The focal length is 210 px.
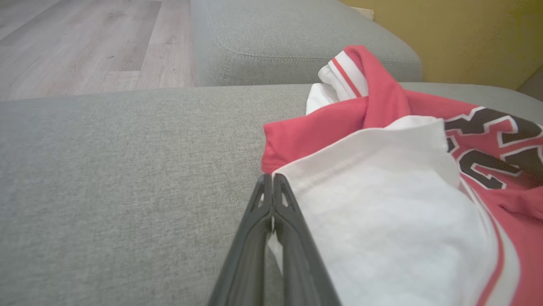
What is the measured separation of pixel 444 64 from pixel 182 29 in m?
1.40

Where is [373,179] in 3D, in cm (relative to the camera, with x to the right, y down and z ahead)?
(5.4, 0.9, 10.9)

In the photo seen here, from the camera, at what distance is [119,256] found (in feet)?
0.31

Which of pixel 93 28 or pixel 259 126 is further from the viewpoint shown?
pixel 93 28

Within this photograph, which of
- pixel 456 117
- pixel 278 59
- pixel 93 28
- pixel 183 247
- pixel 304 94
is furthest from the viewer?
pixel 93 28

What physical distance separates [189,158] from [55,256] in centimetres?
8.2

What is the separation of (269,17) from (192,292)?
53.2 cm

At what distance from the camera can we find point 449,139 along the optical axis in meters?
0.17

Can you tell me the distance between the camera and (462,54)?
490 millimetres

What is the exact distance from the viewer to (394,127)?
0.11 m

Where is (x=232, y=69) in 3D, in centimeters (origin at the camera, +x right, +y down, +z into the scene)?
(-7.4, -17.6, 39.1)

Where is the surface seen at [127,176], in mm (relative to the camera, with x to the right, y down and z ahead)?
(-89, 9, 127)

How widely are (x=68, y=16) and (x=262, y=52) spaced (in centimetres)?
167.9

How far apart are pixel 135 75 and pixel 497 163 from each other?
1.11m

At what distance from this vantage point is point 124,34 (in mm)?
1133

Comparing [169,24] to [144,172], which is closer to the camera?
[144,172]

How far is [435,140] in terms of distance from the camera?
0.11 m

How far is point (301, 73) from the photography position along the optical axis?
1.370 ft

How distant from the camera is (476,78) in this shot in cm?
50.1

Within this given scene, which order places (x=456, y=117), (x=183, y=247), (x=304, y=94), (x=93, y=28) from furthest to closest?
(x=93, y=28) > (x=304, y=94) > (x=456, y=117) > (x=183, y=247)

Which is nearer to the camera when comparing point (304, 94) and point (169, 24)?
point (304, 94)

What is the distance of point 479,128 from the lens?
0.15 meters

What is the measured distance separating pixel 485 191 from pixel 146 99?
29.0 cm
